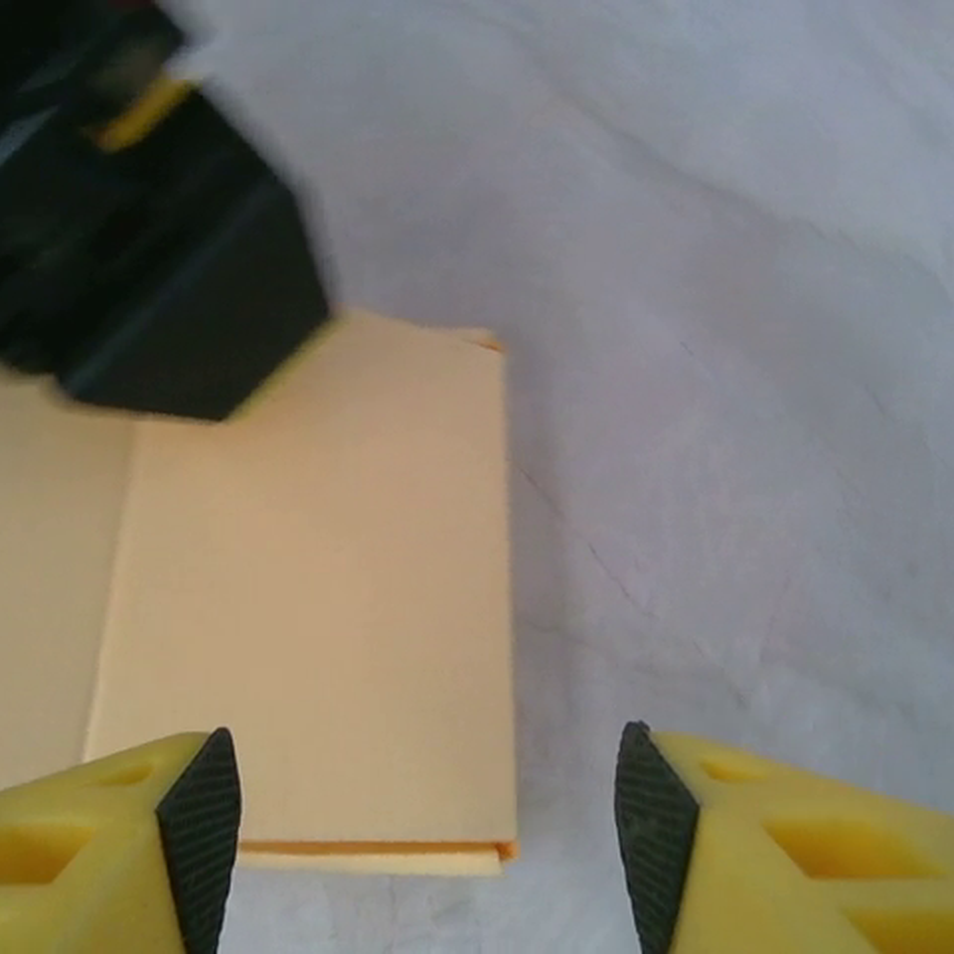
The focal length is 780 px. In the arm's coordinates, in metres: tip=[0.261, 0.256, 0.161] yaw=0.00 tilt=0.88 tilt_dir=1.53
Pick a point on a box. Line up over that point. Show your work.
Box: pixel (307, 617)
Going straight down, the gripper lands at: (405, 801)
Gap right in the picture ~ -0.024 m
Gap up in the picture ~ 0.040 m
Picture right, in the arm's axes = (cos(yaw), sin(yaw)) = (cos(0.00), sin(0.00)) = (1.000, 0.000)
Picture up, in the arm's axes = (-sin(yaw), cos(yaw)) = (0.000, 1.000)
Move = gap right * picture right + gap up * picture up = -0.024 * (1.000, 0.000) + 0.040 * (0.000, 1.000) = (-0.024, 0.040) m
Target = tip + move = (0.261, 0.256) + (-0.024, 0.040) = (0.237, 0.296) m
Distance to move = sqrt((-0.024)**2 + 0.040**2) = 0.047 m
Lined up already (within 0.02 m)? 0.047 >= 0.02, so no
